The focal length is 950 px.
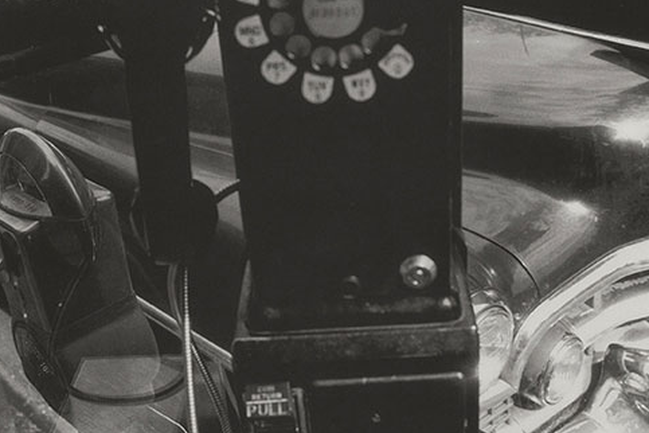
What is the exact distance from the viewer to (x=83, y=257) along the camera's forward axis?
4.62 ft

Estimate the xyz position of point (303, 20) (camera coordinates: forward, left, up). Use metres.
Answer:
(0.71, 0.02, 0.15)

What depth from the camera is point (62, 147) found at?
1.99m

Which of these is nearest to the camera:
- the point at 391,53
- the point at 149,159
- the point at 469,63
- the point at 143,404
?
the point at 391,53

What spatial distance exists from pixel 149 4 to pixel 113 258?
0.71 metres

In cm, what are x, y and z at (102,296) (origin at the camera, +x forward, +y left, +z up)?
(147, 34, -12)

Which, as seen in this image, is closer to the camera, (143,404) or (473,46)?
(143,404)

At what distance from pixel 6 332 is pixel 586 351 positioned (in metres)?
2.04

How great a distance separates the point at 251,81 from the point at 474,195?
1005 mm

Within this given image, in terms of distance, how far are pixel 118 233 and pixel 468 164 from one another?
663 millimetres

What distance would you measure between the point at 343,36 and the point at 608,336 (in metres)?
1.17

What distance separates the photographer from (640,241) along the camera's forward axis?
5.53ft

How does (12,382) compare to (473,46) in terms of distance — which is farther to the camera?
(12,382)

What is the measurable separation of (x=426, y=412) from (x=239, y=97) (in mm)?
319

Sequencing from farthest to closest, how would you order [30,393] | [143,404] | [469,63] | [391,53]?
[30,393]
[469,63]
[143,404]
[391,53]

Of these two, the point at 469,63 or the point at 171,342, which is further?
the point at 469,63

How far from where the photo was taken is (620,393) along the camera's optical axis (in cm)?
166

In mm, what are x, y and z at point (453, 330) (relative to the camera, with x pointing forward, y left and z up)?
(811, -111, -98)

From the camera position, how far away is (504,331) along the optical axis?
1.51 meters

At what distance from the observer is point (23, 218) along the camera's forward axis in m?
1.39

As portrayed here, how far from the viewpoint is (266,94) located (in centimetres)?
73

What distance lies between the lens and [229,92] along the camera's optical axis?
74cm

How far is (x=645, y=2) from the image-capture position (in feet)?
2.54
